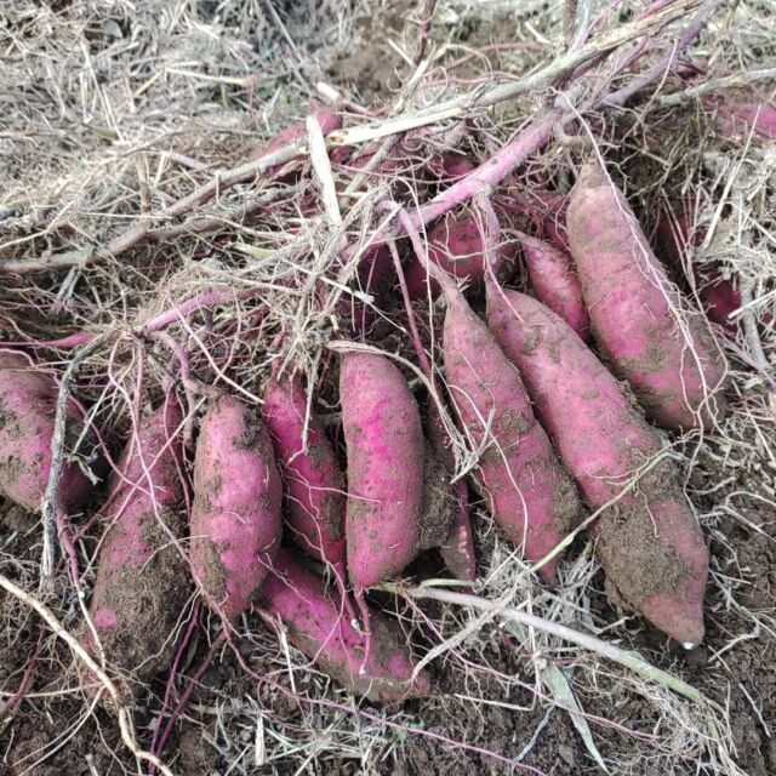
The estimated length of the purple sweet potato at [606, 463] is 7.7 inches.
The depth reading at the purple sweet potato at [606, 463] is 18.0 inches.
